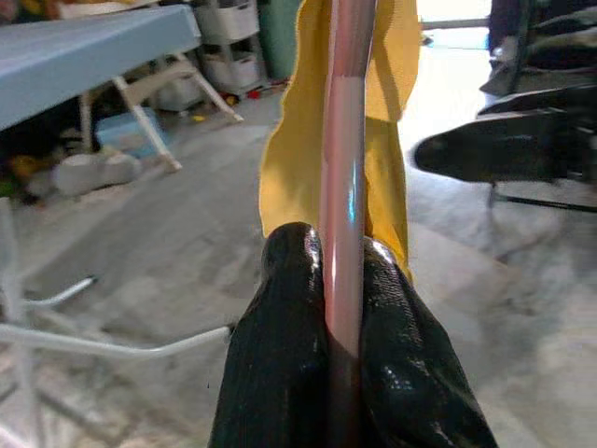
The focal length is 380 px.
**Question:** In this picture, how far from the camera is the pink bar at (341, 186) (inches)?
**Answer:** Around 2.9 in.

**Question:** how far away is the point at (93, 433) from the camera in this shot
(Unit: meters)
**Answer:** Around 0.828 m.

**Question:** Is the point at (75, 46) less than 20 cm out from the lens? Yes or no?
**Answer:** no

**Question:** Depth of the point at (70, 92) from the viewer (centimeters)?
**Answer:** The depth is 42.6 cm.

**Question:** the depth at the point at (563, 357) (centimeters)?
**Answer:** Roughly 82.9 cm.

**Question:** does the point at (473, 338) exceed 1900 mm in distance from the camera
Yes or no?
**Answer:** no

